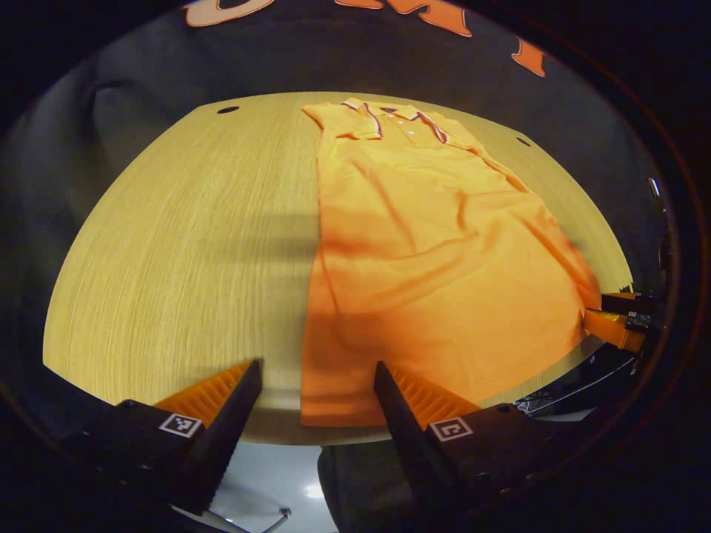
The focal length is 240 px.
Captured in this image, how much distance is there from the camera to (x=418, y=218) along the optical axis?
0.226 m

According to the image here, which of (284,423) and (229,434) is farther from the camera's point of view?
(284,423)

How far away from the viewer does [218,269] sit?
0.577ft

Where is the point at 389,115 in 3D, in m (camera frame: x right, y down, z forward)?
(0.082, -0.343, 0.386)

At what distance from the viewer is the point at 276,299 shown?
0.170 meters

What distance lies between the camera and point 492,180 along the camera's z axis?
294 millimetres

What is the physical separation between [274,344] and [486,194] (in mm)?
308

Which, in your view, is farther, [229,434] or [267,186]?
[267,186]

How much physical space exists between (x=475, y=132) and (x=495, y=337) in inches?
21.24

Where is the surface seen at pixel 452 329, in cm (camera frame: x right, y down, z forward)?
(7.8, 5.4, 17.1)

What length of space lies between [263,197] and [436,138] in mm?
330

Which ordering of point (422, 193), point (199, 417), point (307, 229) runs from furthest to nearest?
point (422, 193), point (307, 229), point (199, 417)

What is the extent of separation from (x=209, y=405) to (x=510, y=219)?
34.4 centimetres

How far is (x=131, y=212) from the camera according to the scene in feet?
0.644

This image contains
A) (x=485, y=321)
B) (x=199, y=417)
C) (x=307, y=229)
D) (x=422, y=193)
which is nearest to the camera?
(x=199, y=417)

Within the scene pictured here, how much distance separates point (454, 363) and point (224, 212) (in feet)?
0.858

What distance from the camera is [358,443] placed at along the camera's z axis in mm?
121

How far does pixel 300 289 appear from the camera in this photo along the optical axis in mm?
178

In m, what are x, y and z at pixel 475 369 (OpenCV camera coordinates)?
(0.099, 0.090, 0.155)

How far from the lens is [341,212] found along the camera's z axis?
0.723ft

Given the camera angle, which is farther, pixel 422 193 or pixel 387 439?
pixel 422 193

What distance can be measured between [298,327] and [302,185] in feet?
0.565

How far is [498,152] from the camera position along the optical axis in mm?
394
